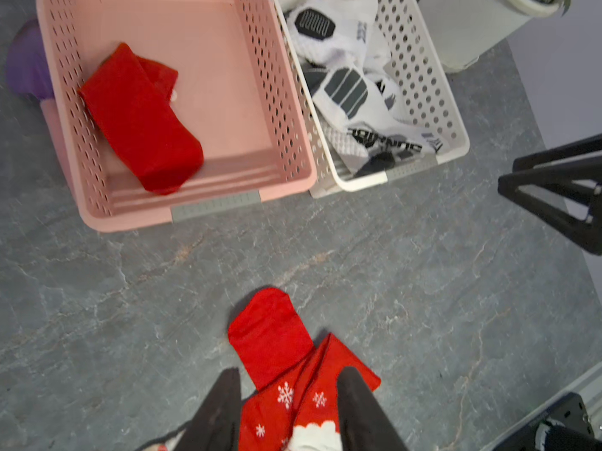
The alignment correction needed for the red sock near (151,140) in the gripper's own frame is 14.2 centimetres to the left and 2.3 centimetres up.
Compared with the jaws, the white basket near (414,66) is off to the right.
Pointing the TCP at the white basket means moving it in the image up.
Ignoring sideways offset, the white basket is ahead of the fingertips along the gripper's axis by 39.0 centimetres.
The depth of the red sock near (151,140) is 30.8 centimetres.
